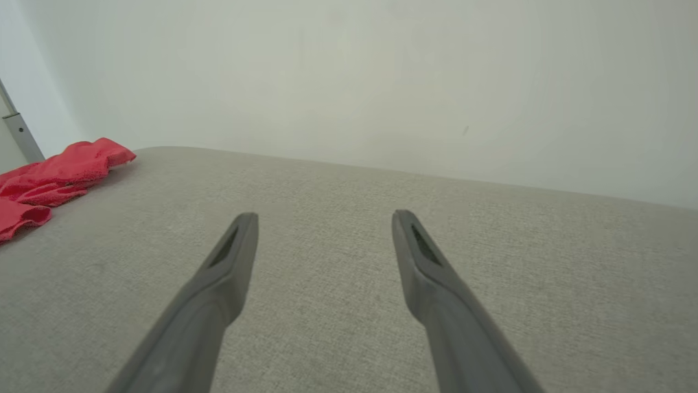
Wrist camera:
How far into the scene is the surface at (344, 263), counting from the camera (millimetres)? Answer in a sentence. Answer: Along the camera's viewing axis, the surface at (344, 263) is 244 millimetres out.
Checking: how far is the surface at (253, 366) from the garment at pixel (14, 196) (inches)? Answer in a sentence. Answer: The distance of the surface at (253, 366) from the garment at pixel (14, 196) is about 15.5 inches.
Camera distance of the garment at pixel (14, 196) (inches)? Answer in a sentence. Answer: From the viewpoint of this photo, the garment at pixel (14, 196) is 14.3 inches away.
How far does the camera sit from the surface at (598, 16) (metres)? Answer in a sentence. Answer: The distance from the camera to the surface at (598, 16) is 0.374 metres.
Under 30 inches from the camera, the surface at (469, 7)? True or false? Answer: true
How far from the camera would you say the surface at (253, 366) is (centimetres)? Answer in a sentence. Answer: Relative to the camera, the surface at (253, 366) sits at a depth of 18.1 centimetres.
